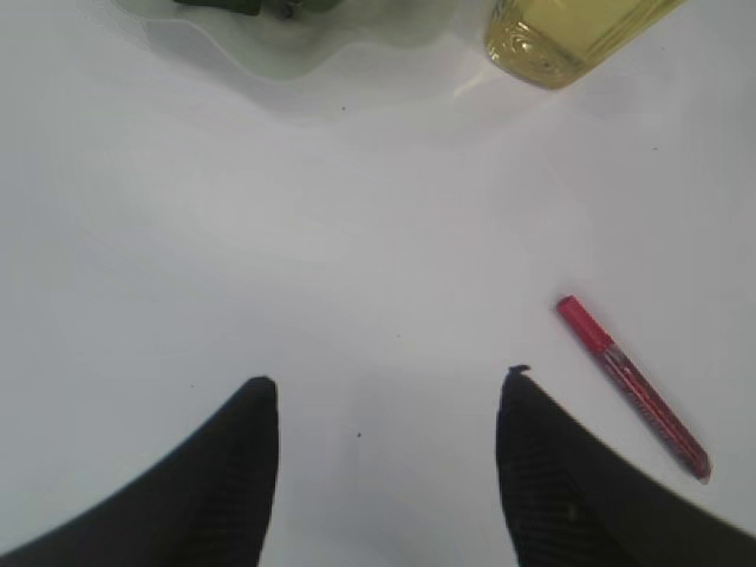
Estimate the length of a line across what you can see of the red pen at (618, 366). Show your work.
Real size ≈ 13.1 cm
Edge pixels: (562, 299), (709, 476)
Size in pixels = √((709 − 562)² + (476 − 299)²) = 230 px
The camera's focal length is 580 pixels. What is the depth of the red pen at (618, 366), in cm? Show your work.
Distance from the camera = focal length × real size ÷ size in pixels = 580 × 13.1 ÷ 230 = 33.0 cm
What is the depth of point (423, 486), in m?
0.310
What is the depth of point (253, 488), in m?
0.100
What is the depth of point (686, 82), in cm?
34.1
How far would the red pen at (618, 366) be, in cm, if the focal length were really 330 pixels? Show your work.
Distance from the camera = focal length × real size ÷ size in pixels = 330 × 13.1 ÷ 230 = 18.8 cm
